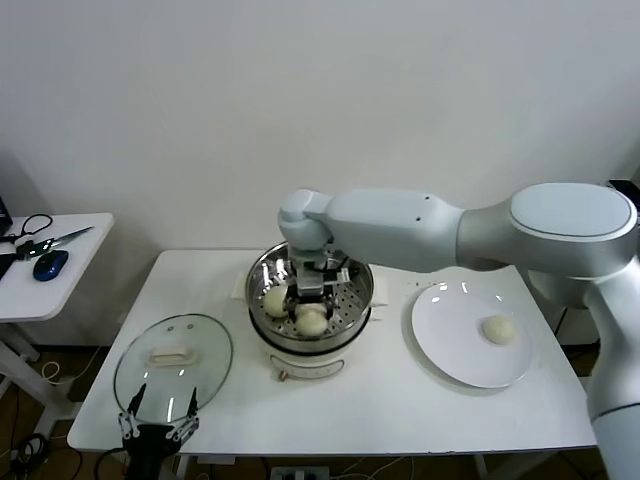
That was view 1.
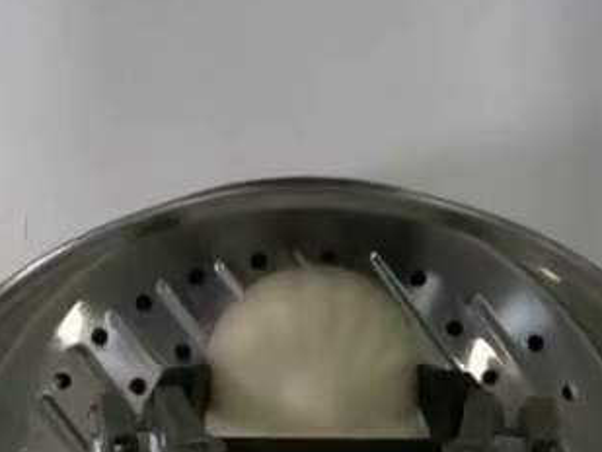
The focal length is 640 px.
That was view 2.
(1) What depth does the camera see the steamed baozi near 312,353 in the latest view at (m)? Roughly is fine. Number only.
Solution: 0.23
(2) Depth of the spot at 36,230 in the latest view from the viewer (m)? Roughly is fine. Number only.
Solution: 0.39
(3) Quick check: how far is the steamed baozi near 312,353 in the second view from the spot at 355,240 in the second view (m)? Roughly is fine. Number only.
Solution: 0.06
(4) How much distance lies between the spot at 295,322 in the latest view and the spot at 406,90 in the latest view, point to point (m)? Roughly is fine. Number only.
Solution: 0.21
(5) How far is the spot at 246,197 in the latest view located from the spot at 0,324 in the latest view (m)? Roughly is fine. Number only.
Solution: 0.09
